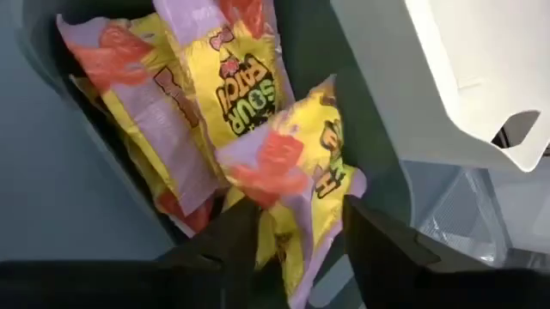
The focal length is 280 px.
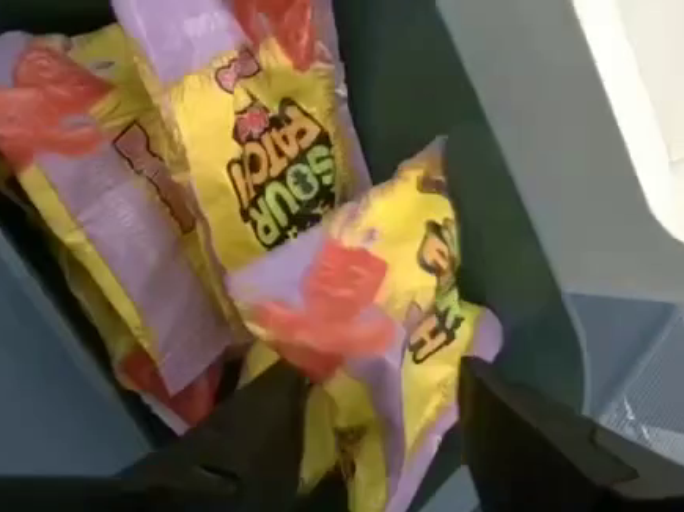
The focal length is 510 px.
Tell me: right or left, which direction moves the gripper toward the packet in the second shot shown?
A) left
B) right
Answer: A)
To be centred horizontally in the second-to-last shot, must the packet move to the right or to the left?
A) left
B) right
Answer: B)
